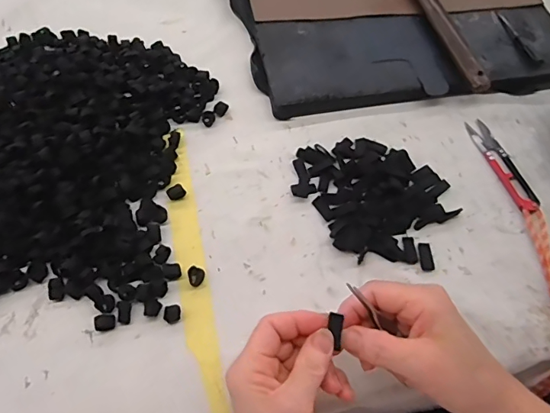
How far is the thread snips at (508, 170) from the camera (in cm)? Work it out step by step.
Opposite edges: (476, 122), (536, 210)
Real size: about 10.2 cm
Size in the image = sqrt((536 - 476)^2 + (210 - 122)^2) = 107 px
Focal length: about 440 px
Distance from the camera = focal length * real size / size in the image = 440 * 10.2 / 107 = 41.9 cm
